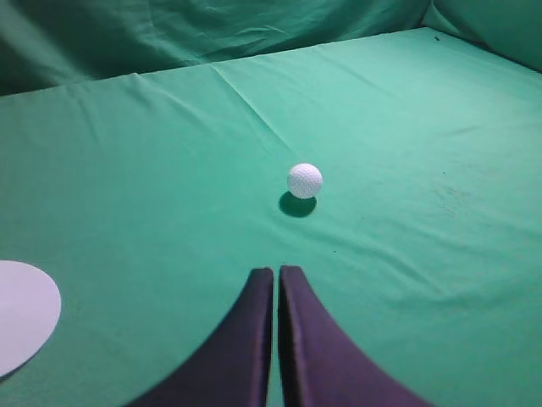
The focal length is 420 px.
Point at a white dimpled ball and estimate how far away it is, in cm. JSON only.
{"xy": [306, 180], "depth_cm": 44.2}
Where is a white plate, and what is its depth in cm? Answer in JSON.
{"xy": [29, 292], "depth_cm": 35.7}
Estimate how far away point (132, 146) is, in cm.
53.3
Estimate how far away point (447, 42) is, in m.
0.847
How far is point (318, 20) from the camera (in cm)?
81.9
